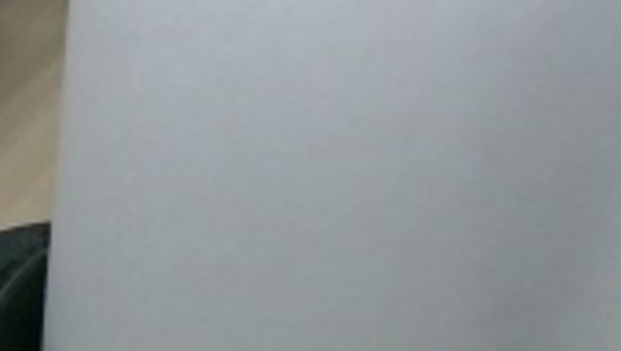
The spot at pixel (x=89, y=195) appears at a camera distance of 3 in.
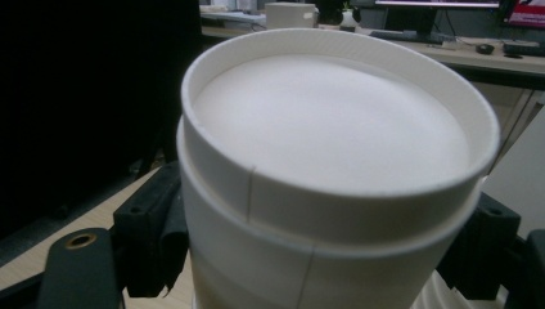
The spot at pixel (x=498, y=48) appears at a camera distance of 57 in.
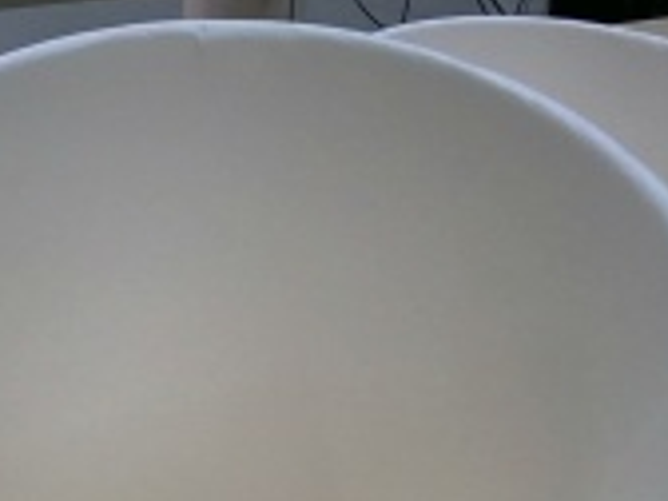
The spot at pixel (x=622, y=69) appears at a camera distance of 8 in.
